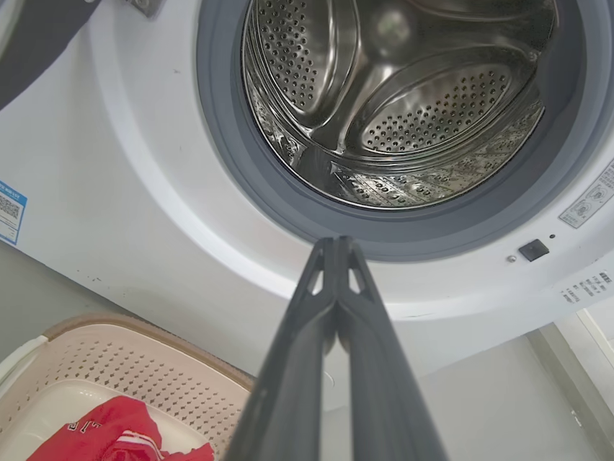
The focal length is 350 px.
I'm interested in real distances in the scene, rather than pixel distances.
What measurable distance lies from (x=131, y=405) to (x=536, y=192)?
0.525 meters

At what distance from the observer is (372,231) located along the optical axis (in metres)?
0.399

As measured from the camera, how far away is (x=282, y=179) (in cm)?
40.4

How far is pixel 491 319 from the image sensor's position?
389 mm

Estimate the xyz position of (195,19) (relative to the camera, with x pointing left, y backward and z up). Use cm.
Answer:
(8.7, -27.9, 16.4)

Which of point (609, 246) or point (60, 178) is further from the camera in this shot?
point (60, 178)

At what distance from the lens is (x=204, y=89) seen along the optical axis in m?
0.312

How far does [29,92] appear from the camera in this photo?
32.8 centimetres

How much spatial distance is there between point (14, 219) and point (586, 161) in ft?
2.037

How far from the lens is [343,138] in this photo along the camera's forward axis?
73.1cm

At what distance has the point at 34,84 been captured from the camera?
0.322m

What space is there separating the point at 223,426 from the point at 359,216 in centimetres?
33.4

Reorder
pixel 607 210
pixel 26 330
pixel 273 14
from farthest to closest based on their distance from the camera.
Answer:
pixel 273 14
pixel 26 330
pixel 607 210

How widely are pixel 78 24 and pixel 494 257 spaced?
41.0cm

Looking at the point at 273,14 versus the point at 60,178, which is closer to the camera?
the point at 60,178

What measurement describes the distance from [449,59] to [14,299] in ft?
2.462

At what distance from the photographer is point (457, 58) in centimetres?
59.2

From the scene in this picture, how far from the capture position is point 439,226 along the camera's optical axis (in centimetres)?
37.7

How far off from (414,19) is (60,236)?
1.998 feet

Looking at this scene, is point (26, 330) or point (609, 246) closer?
point (609, 246)

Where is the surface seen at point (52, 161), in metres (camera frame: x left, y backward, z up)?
(0.257, -0.376, 0.069)

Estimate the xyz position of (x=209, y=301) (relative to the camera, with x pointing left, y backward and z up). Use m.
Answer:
(0.126, -0.472, -0.093)

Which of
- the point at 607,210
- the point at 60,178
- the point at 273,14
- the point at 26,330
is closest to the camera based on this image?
the point at 607,210
